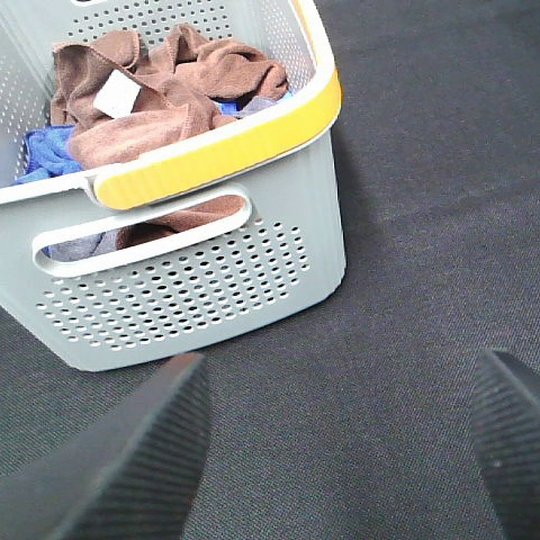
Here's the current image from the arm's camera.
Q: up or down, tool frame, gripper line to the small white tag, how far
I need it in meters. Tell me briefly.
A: A correction of 0.02 metres up.
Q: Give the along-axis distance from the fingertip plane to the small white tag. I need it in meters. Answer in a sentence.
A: That'd be 0.35 metres.
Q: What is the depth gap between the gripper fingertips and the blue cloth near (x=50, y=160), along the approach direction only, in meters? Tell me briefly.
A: Looks like 0.37 metres.
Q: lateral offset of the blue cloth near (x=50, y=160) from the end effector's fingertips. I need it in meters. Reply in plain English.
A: 0.24 metres to the left to line up with the blue cloth near (x=50, y=160).
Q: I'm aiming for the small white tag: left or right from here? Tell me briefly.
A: Left!
